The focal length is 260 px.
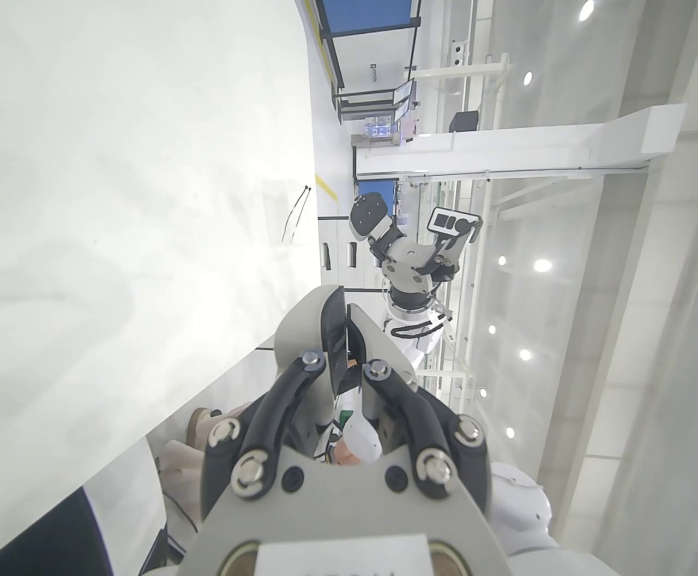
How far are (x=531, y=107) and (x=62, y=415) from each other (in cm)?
493.2

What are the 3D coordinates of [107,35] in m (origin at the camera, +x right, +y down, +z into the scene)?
(-0.149, -0.168, 0.145)

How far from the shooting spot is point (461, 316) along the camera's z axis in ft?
15.746

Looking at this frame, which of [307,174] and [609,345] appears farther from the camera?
[609,345]

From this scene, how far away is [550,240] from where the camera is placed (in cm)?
320.6

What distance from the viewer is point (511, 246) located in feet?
12.630

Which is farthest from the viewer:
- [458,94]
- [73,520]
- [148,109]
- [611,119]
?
[458,94]

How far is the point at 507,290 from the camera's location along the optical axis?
390.9cm

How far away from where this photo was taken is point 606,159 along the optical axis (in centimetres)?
234.8

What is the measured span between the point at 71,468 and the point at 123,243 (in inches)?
5.40

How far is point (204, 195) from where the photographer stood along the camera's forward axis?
0.238 metres

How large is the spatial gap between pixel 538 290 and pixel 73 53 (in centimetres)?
431.6

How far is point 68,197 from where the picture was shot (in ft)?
0.436

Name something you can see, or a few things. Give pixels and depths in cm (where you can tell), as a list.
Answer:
- zip tie (301, 196)
- worktop (136, 190): 17.2 cm

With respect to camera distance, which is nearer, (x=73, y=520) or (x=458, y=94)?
(x=73, y=520)

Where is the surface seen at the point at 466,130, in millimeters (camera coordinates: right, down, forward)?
(1826, -2593, 3649)

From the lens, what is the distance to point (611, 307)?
261.3cm

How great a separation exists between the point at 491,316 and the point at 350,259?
4.016m
